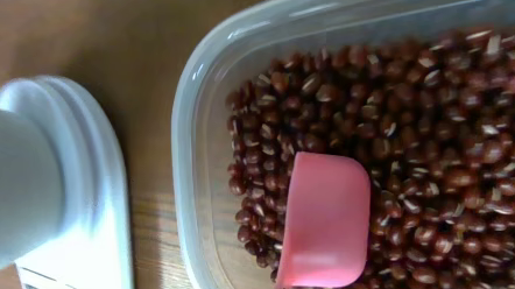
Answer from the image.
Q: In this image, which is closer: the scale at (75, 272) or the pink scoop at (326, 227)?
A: The pink scoop
